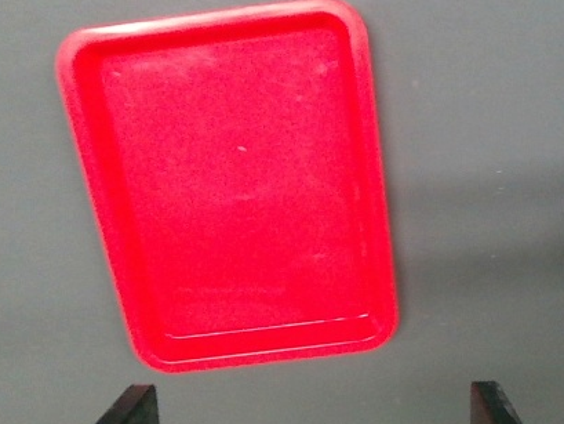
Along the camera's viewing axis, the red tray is 49.2 cm out.
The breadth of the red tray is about 26.6 cm.
